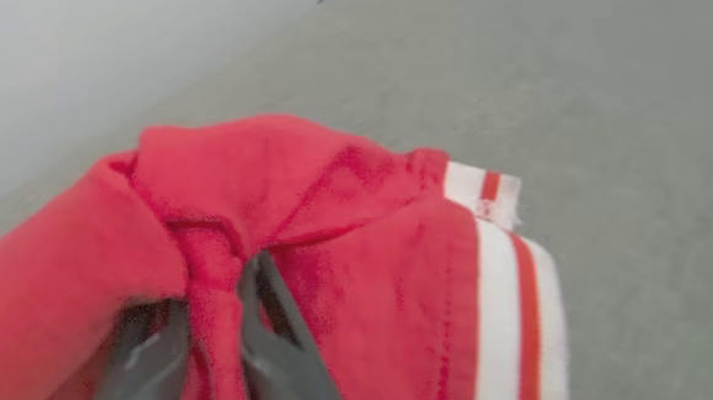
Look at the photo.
Give the depth of pixel (704, 79) relative to the camera. Answer in a sentence. Answer: In camera coordinates, pixel (704, 79) has a depth of 0.435 metres.
Give the depth of pixel (47, 105) relative to the camera. Answer in a sentence. Answer: In camera coordinates, pixel (47, 105) has a depth of 0.380 metres.
Give the depth of pixel (510, 105) relative to the camera. Answer in a sentence. Answer: In camera coordinates, pixel (510, 105) has a depth of 0.389 metres.
Give the depth of pixel (399, 84) relative to the camera. Answer in a sentence. Answer: In camera coordinates, pixel (399, 84) has a depth of 0.392 metres.
Give the depth of pixel (318, 95) relative to the camera. Answer in a sentence. Answer: In camera coordinates, pixel (318, 95) has a depth of 0.377 metres.
Give the depth of pixel (653, 310) relative to the camera. Answer in a sentence. Answer: In camera coordinates, pixel (653, 310) has a depth of 0.306 metres.
Tell me the distance between the camera and pixel (665, 201). Answer in a sentence. Answer: The z-distance from the camera to pixel (665, 201) is 0.352 metres.
